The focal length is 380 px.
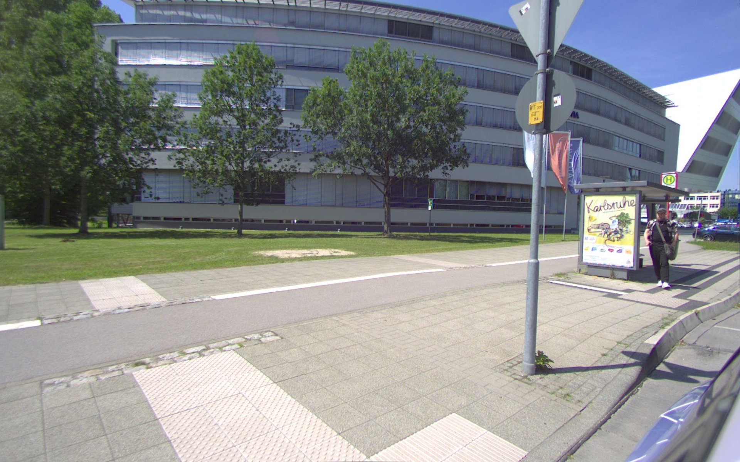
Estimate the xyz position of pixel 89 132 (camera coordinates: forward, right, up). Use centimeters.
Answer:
(2089, -1505, 497)

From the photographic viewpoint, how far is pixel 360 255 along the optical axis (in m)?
12.3

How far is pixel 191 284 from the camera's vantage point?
7047 millimetres

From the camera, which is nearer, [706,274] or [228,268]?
[228,268]

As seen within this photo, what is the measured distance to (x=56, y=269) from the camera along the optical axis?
318 inches

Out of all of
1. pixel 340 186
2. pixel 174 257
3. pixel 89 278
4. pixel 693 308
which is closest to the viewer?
pixel 693 308

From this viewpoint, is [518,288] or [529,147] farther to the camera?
[529,147]

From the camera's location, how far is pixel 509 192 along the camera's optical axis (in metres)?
36.8

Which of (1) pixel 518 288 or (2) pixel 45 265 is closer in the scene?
(1) pixel 518 288

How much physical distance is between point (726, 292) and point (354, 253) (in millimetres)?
9435

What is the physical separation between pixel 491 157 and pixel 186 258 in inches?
1216

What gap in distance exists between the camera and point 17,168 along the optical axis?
1960cm

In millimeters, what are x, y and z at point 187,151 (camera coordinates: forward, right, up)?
(20608, -9568, 3927)

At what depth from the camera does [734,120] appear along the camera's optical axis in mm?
63789

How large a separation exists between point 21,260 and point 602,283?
13696 millimetres

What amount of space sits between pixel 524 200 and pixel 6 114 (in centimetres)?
4041

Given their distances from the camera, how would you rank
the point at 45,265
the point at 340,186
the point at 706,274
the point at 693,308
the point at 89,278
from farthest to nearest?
1. the point at 340,186
2. the point at 706,274
3. the point at 45,265
4. the point at 89,278
5. the point at 693,308

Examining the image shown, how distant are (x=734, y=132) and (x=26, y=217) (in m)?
104

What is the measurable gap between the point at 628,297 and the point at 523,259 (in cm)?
579

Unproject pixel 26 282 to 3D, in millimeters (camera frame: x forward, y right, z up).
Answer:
(6819, -6029, -960)

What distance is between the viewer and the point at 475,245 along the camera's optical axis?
1774 cm

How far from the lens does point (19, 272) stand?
24.9ft

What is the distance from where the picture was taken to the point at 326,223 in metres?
32.3
